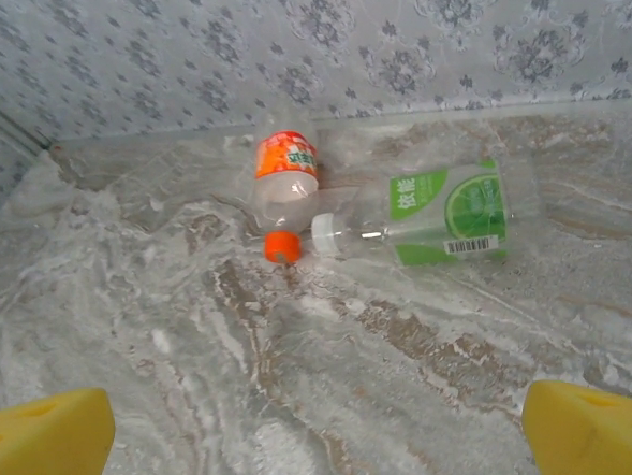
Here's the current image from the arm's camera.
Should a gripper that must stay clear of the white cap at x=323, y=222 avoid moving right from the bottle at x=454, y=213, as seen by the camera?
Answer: no
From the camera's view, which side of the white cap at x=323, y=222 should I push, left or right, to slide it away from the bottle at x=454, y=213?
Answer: right
